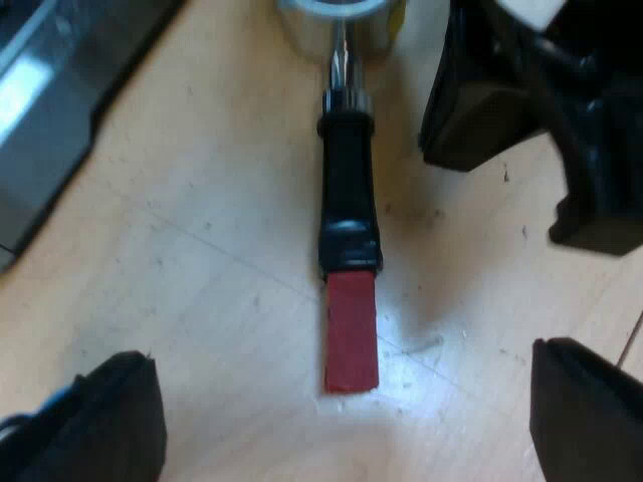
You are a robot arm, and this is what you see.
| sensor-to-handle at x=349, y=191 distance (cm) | 25.8 |
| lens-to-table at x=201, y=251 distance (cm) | 27.2 |
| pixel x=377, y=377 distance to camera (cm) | 23.9 |
